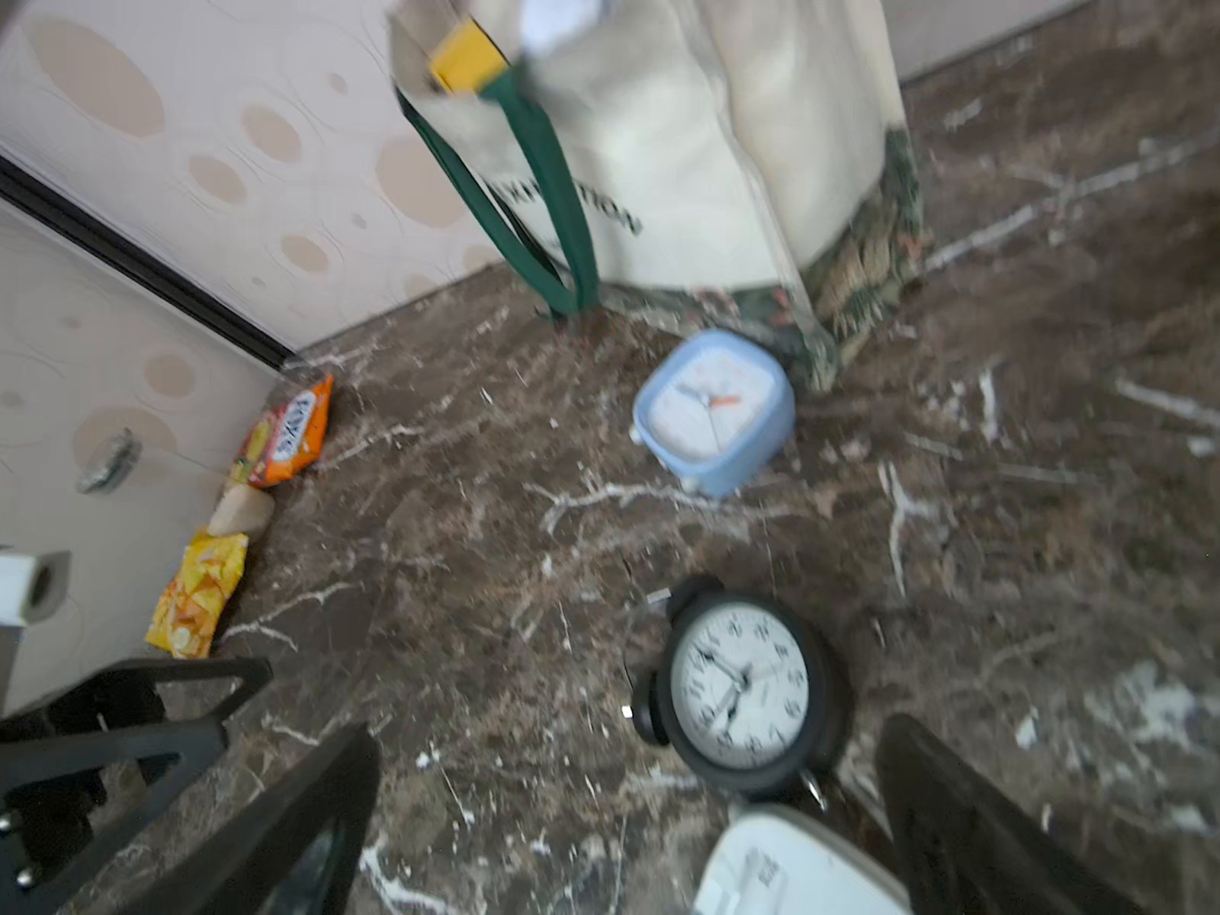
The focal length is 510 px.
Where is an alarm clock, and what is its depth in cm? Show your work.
Position in the image: (717, 405)
Opposite edges: (664, 465), (769, 355)
Apparent span = √((769 − 664)² + (465 − 355)²) = 152 px
True span ≈ 9.2 cm
Depth = focal length × true span ÷ apparent span = 510 × 9.2 ÷ 152 = 30.9 cm
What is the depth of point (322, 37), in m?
0.474
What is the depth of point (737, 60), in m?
0.191
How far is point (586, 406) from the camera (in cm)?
43.4
